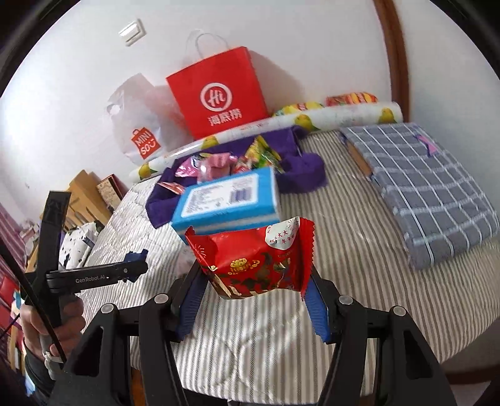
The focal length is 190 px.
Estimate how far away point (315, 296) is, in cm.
8.0
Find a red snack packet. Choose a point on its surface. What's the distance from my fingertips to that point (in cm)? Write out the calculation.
Where the fingertips would meet: pixel (255, 265), depth: about 12.9 cm
Red snack packet: pixel (252, 259), depth: about 9.1 cm
Ahead = object depth - fingertip depth = 9.1 - 12.9 = -3.8 cm
Right of the fingertips: about -0.2 cm
Down from the fingertips: about -1.4 cm
Total distance = sqrt(ahead^2 + right^2 + down^2) = sqrt((-3.8)^2 + (-0.2)^2 + (-1.4)^2) = 4.1 cm
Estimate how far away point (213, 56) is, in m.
0.358
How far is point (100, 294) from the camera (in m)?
0.273
